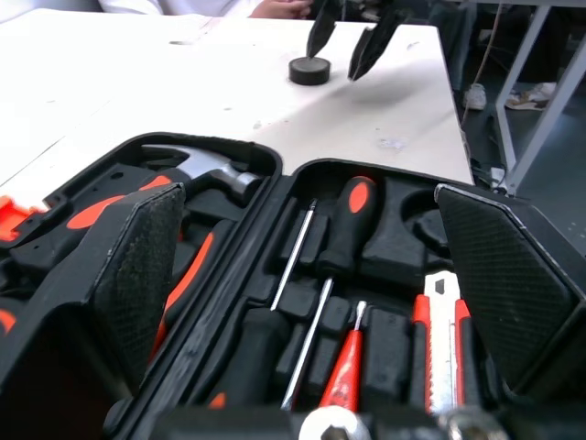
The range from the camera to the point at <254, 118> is 36 cm.
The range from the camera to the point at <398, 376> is 16 cm.
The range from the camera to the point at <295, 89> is 40 cm.
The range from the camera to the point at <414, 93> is 38 cm.
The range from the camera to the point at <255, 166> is 27 cm.
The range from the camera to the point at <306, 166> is 25 cm.
